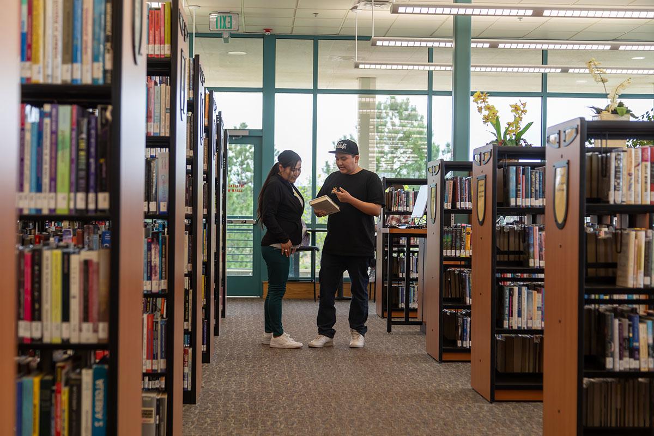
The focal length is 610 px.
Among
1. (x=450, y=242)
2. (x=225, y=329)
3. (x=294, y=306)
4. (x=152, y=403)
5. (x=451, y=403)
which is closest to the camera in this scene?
(x=152, y=403)

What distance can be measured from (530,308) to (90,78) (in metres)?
3.15

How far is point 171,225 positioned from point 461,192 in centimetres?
316

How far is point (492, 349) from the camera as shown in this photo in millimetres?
3752

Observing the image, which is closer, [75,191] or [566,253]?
[75,191]

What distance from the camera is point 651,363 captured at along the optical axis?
2674mm

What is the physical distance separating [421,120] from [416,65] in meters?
1.21

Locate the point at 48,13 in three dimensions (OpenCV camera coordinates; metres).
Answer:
(-0.78, -0.57, 1.71)

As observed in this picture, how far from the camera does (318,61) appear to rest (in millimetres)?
9328

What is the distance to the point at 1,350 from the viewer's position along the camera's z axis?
1.36m

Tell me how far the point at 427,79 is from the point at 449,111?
616 mm

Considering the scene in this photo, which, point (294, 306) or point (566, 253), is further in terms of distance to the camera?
point (294, 306)

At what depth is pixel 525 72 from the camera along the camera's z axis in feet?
29.6

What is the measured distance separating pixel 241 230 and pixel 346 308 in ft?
7.60

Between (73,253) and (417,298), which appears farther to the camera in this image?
(417,298)

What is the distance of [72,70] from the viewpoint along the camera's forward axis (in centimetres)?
172

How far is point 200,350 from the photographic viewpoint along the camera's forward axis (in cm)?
366

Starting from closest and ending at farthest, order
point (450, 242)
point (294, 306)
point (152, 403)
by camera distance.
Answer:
point (152, 403)
point (450, 242)
point (294, 306)

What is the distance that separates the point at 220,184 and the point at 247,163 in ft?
11.5

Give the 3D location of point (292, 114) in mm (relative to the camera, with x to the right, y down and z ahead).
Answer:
(-531, -1584, 9367)

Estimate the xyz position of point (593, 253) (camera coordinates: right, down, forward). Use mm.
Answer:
(1216, 163, 2783)

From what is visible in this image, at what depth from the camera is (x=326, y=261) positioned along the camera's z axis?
207 inches

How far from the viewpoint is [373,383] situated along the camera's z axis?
4125mm
